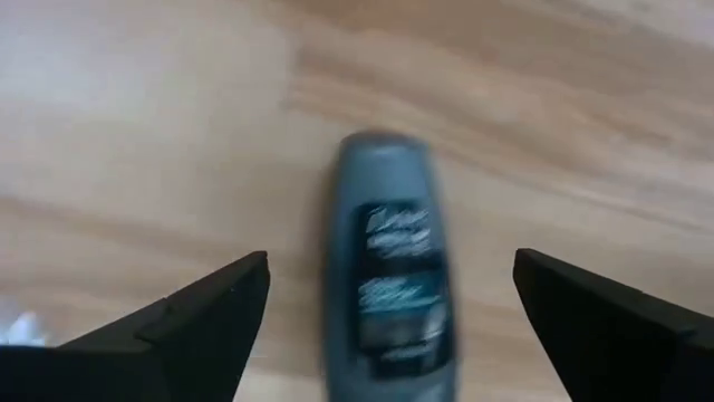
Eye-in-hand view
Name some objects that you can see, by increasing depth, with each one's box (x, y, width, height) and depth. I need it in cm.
dark gray bottle: [324, 133, 133, 269], 12.5 cm
clear plastic object: [0, 299, 47, 47], 13.0 cm

